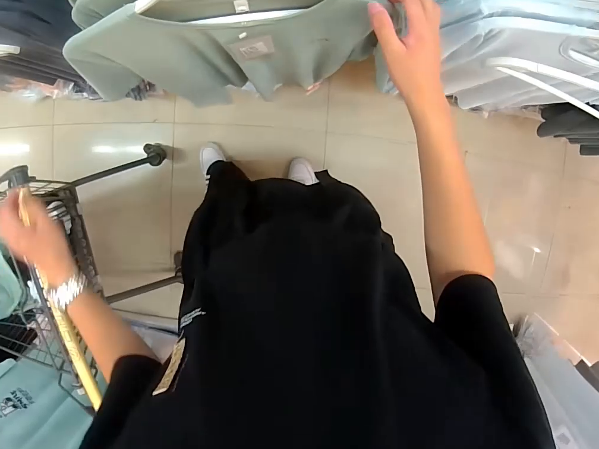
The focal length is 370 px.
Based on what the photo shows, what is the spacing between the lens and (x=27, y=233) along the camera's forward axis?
0.36 metres

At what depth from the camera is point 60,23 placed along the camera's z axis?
0.43 metres

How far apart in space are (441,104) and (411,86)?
0.128ft

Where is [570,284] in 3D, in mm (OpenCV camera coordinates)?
(1574, 325, 1646)

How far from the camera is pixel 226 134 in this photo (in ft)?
4.50

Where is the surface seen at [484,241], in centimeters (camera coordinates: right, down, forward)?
(21.4, 1.8, 38.3)

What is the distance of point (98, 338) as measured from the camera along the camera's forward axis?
39.3 centimetres

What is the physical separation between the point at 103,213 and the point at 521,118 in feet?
6.13

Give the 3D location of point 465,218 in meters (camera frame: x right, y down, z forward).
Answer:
(0.184, -0.007, 0.374)

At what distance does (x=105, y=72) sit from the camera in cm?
48.2

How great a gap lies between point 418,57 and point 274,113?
1072mm

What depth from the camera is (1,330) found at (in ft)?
2.82

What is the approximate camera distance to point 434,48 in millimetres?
340

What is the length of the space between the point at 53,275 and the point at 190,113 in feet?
3.56

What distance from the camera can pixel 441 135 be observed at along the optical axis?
36.5 cm

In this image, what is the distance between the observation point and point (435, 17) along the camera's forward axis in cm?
33.6
